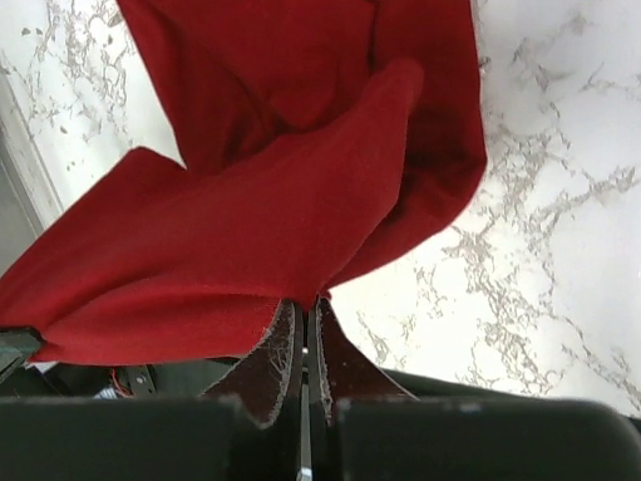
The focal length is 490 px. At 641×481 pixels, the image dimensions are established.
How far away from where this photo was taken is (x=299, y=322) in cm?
12.0

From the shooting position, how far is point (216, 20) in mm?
316

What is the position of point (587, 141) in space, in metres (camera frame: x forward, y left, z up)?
(0.260, -0.142, 0.053)

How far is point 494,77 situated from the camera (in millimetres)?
268

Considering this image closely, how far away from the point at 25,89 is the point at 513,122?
1.497 feet

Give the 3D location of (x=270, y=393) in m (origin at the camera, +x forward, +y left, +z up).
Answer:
(0.078, 0.008, -0.024)

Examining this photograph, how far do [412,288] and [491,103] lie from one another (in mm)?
140

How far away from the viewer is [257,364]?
0.092 metres

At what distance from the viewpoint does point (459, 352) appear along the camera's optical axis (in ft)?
1.180

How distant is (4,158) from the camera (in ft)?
1.798

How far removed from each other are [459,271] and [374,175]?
0.159 meters

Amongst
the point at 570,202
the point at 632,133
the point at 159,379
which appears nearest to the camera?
the point at 632,133

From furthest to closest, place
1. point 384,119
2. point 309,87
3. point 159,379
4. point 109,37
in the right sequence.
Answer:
1. point 159,379
2. point 109,37
3. point 309,87
4. point 384,119

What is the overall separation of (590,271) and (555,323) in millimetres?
43

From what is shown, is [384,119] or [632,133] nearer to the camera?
[384,119]

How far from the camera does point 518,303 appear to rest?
320 millimetres

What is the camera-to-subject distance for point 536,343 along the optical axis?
1.071ft

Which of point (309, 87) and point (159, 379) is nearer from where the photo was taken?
point (309, 87)

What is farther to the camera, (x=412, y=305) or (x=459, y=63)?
(x=412, y=305)

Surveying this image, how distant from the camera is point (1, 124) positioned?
52.6 cm

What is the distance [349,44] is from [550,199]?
146mm

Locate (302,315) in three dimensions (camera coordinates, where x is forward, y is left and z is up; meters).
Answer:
(0.127, 0.005, -0.019)

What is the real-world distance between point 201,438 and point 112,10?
42.8 cm
